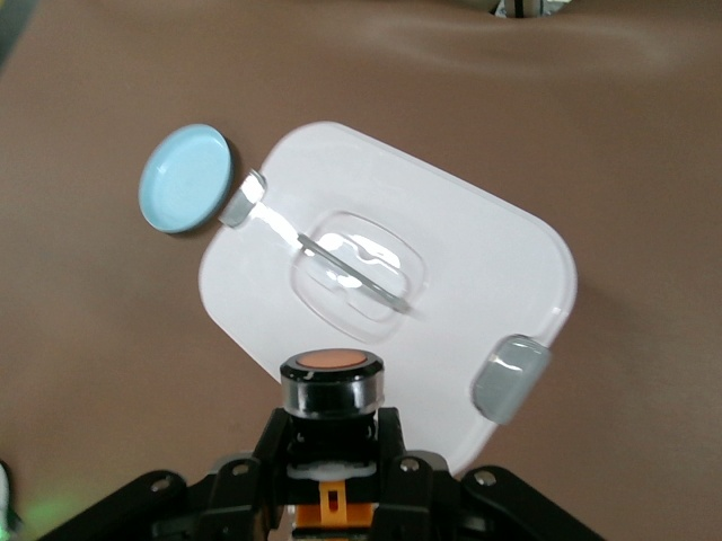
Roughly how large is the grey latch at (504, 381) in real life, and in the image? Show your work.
True size ≈ 6.5 cm
Edges: (483, 414), (531, 339)
Size in pixels = √((531 - 483)² + (414 - 339)²) = 89 px
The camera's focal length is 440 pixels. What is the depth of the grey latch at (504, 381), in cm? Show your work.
Distance from the camera = focal length × true size / size in pixels = 440 × 6.5 / 89 = 32.1 cm
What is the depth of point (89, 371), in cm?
68.5
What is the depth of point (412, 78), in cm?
59.7
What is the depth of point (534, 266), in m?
0.332
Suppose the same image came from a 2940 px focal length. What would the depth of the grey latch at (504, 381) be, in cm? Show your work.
Distance from the camera = focal length × true size / size in pixels = 2940 × 6.5 / 89 = 214.7 cm
